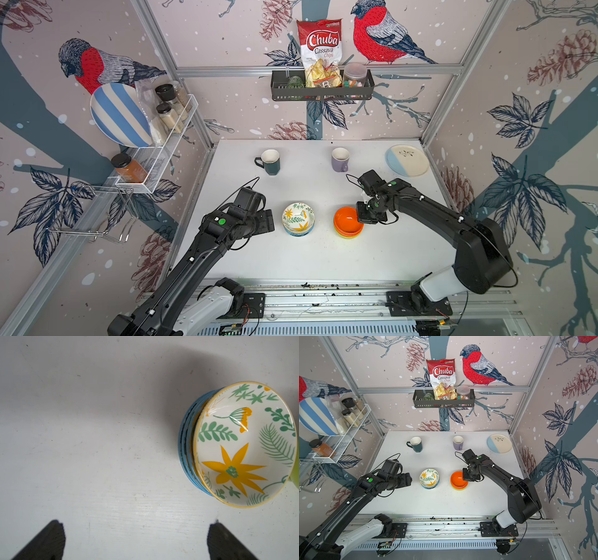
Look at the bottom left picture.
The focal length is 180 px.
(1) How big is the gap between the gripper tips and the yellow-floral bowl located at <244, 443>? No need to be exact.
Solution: approx. 193 millimeters
